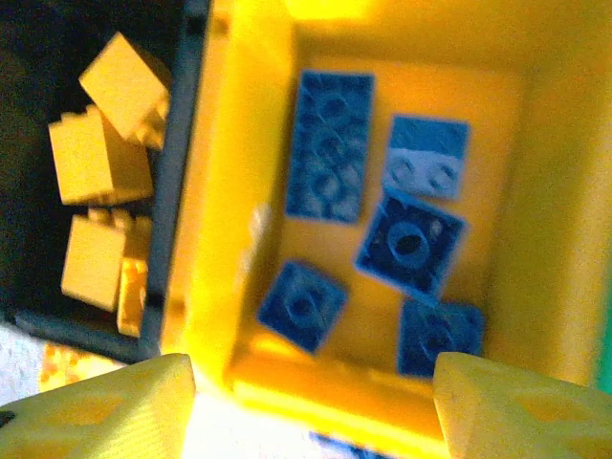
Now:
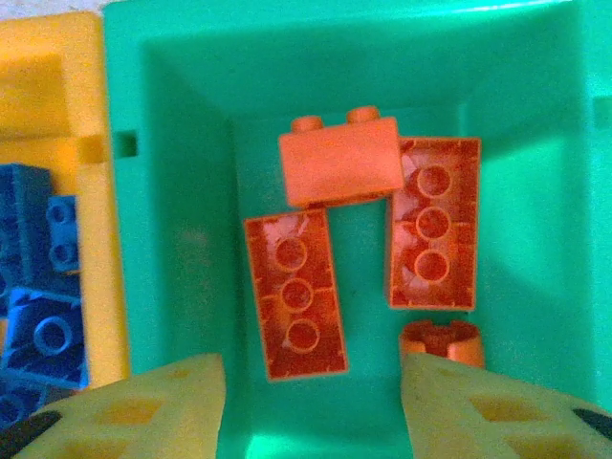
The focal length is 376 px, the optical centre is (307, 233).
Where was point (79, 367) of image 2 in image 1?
[427, 280]
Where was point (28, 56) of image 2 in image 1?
out of view
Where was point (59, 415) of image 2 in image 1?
on the gripper
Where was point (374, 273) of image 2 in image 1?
out of view
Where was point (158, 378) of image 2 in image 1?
on the gripper
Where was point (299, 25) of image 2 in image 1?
out of view
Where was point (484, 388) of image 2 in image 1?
on the gripper
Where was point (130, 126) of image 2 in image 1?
out of view
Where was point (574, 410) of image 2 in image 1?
on the gripper
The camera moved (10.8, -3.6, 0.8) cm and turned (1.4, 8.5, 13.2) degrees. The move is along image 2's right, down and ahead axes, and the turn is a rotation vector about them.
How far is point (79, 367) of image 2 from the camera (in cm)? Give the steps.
Match in image 1: (427, 280)
Lens distortion: small
With the camera's turn undone = (427, 280) rotated by (-1.4, -8.5, -13.2) degrees = (377, 266)
Disparity in x = 377 - 79 = 298 px
Pixels from centre = 377 - 307 = 70 px
Depth = (focal length * move right - pixels from centre * move ahead) / disparity = (376 * 10.8 - 70 * 0.8) / 298 = (4060.8 - 56) / 298 = 4004.8 / 298 = 13.4 cm
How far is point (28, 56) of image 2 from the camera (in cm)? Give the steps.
Match in image 1: out of view, so can't triangulate
Depth ~ 9.3 cm
